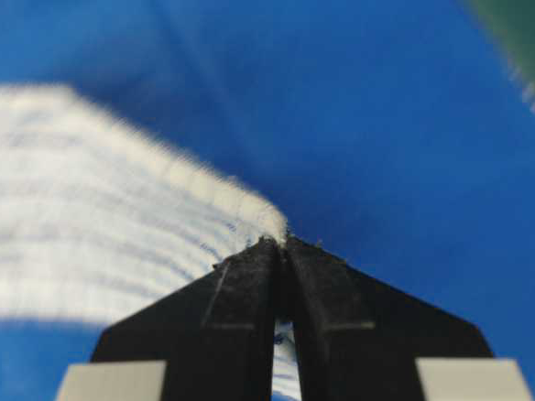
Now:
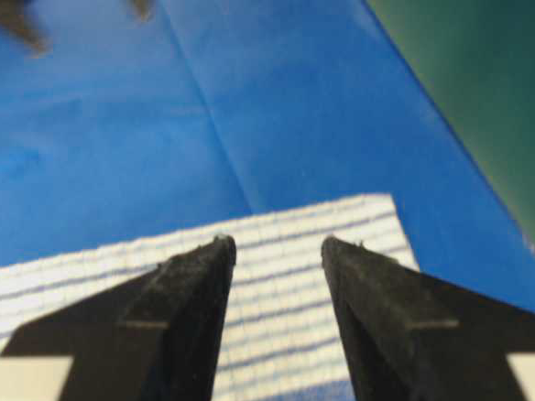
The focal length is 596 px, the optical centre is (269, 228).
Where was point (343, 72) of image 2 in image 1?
out of view
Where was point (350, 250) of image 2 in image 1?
on the gripper
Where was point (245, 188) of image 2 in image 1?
[192, 64]
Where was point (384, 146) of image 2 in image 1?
out of view
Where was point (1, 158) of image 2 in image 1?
out of view
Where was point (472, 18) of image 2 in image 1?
out of view
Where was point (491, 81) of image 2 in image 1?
out of view
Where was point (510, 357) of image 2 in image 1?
on the gripper
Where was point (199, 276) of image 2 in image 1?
on the gripper
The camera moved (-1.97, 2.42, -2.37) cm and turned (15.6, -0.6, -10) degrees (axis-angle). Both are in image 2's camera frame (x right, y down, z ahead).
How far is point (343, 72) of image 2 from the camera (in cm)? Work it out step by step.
Same point in image 1: out of view, so can't triangulate
Estimated depth ≈ 52.0 cm
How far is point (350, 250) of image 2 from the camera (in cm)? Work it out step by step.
Same point in image 1: it moves with the camera, so can't triangulate
Estimated depth ≈ 14.0 cm
